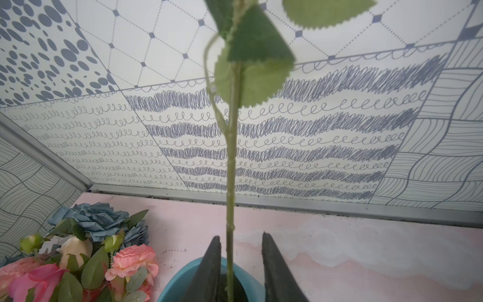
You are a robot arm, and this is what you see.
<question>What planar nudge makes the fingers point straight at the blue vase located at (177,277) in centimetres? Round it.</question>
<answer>left 4 cm and down 4 cm</answer>
